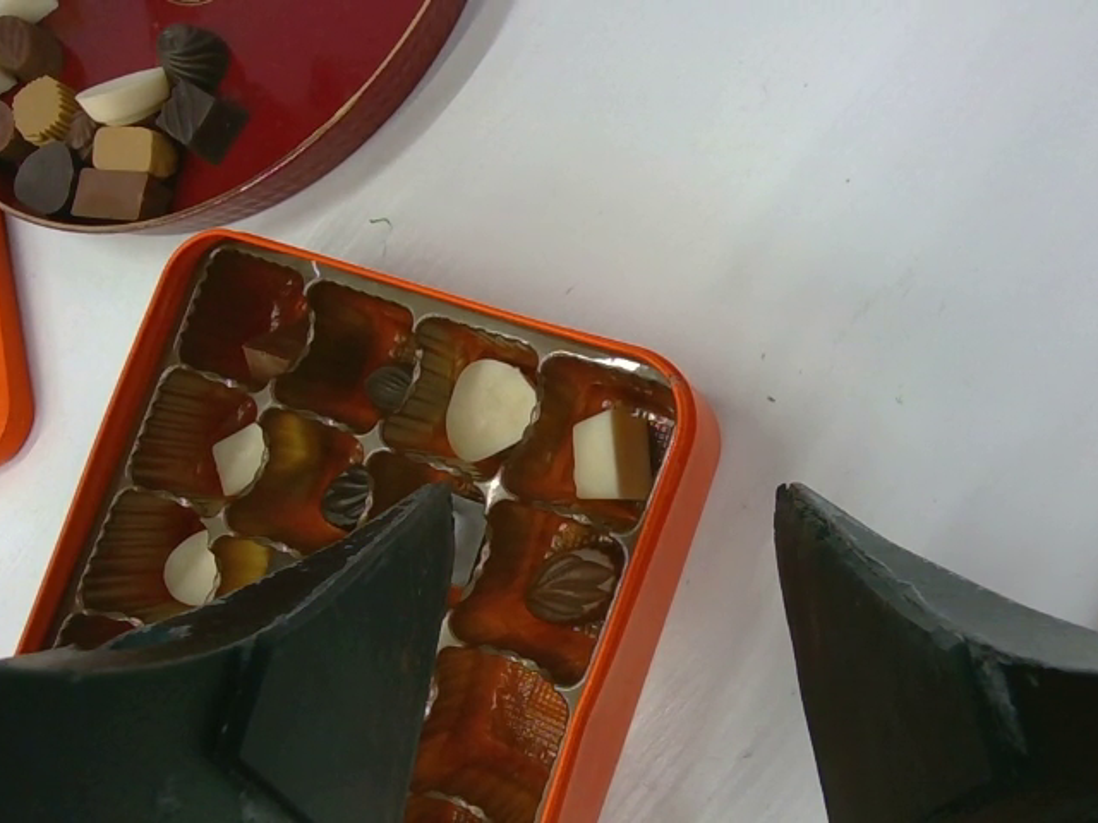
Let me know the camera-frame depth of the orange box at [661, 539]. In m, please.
Depth: 0.214 metres.
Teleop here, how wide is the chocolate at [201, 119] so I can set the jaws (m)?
0.029 metres or so.
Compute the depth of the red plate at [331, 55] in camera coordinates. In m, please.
0.305 metres.
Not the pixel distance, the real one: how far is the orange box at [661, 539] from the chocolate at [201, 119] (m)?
I'd say 0.254 metres.
